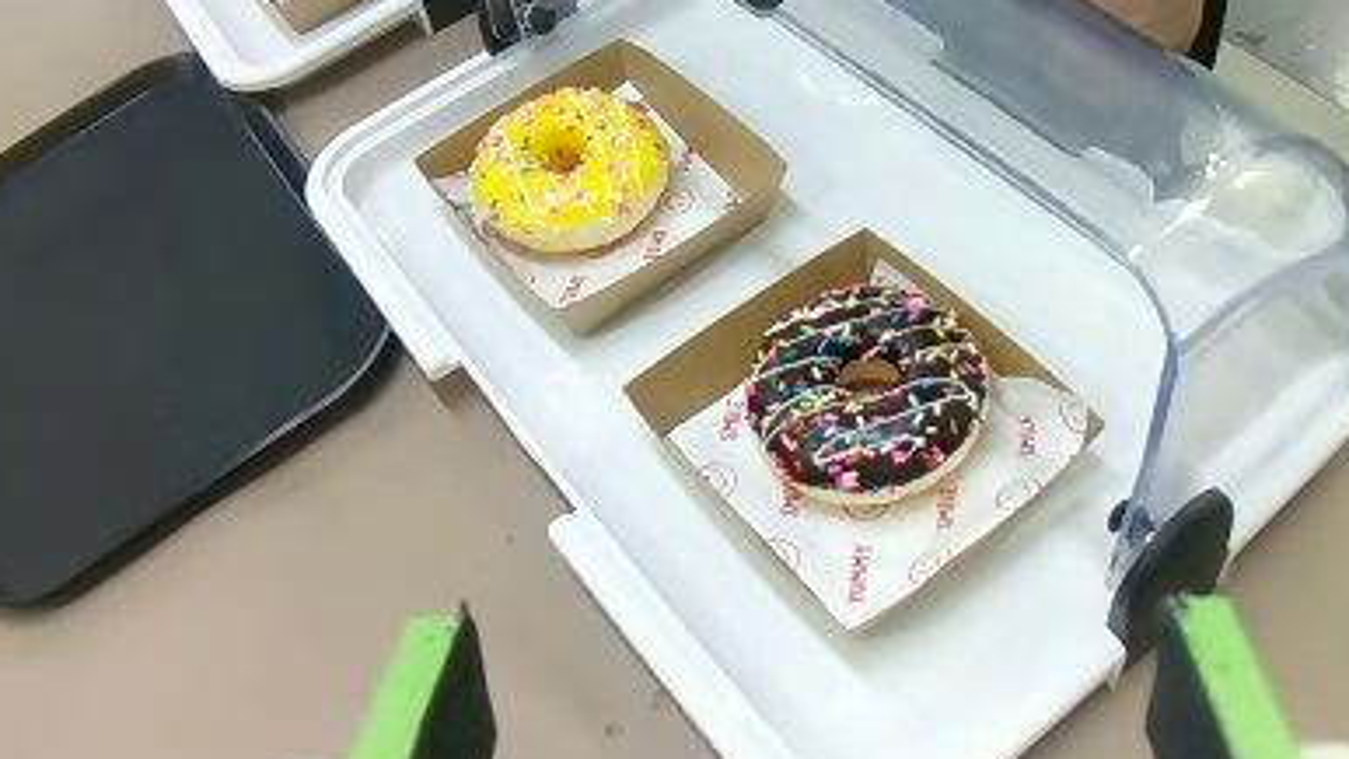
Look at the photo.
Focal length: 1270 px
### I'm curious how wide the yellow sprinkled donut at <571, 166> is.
0.091 m

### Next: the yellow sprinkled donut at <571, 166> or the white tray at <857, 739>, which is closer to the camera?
The white tray

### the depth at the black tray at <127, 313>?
0.609 m

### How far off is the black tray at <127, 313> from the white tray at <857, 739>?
0.435 m

